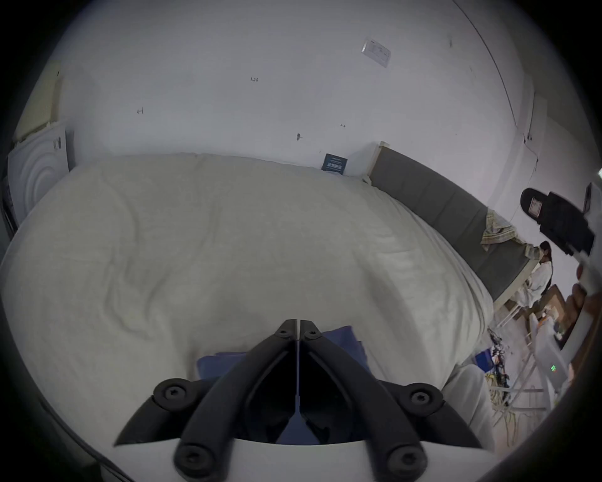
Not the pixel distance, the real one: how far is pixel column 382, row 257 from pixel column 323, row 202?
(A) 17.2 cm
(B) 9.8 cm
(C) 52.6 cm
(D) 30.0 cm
D
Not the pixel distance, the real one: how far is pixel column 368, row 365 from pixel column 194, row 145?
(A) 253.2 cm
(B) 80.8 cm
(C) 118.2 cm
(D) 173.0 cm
C
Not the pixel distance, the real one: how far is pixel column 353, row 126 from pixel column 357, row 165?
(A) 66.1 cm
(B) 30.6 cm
B
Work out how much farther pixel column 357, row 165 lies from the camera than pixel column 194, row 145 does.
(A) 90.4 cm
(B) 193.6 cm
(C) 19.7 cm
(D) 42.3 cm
D
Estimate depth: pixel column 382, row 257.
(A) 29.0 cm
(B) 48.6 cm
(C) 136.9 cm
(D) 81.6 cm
B
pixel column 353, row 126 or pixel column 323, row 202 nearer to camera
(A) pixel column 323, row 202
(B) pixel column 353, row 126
A
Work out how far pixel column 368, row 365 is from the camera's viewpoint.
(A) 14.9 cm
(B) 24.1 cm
B
